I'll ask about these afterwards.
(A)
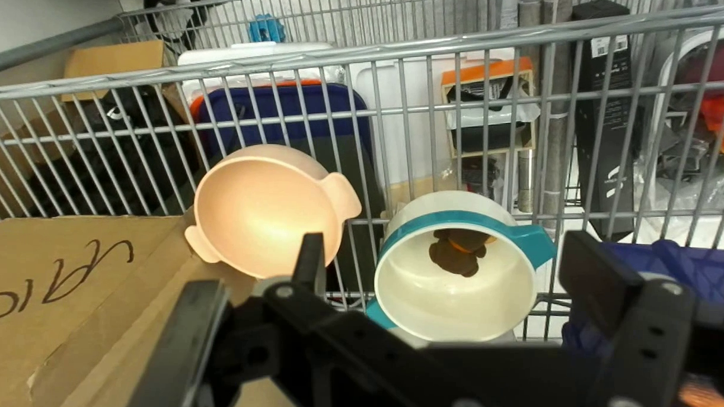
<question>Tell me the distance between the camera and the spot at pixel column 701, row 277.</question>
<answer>30.3 centimeters</answer>
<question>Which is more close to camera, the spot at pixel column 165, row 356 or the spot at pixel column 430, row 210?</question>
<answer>the spot at pixel column 165, row 356</answer>
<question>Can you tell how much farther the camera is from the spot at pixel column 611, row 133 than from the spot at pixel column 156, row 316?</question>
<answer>42.1 centimeters</answer>
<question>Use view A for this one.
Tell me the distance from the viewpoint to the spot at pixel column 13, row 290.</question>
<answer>34.5 centimeters</answer>
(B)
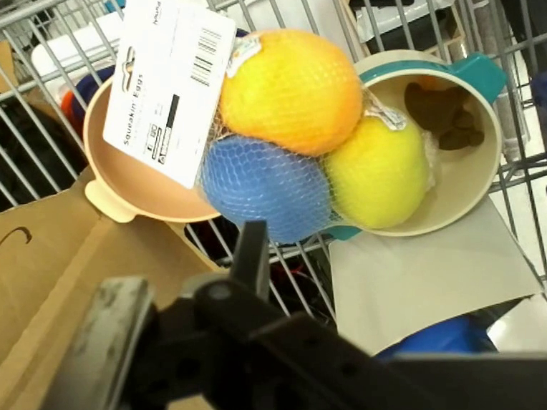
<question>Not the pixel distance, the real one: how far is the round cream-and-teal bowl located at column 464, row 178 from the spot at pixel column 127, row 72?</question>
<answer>23.6 centimeters</answer>
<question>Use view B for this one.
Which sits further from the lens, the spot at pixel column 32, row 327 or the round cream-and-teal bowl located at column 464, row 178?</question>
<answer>the round cream-and-teal bowl located at column 464, row 178</answer>
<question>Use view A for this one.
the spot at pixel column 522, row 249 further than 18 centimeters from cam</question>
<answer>yes</answer>
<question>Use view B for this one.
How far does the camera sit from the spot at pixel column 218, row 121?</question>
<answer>29.8 centimeters</answer>
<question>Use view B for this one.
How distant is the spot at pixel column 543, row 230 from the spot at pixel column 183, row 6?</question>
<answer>34.1 centimeters</answer>
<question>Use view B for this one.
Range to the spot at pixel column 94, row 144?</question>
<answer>35.6 centimeters</answer>
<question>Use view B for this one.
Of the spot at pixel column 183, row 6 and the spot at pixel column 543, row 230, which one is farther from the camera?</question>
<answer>the spot at pixel column 543, row 230</answer>
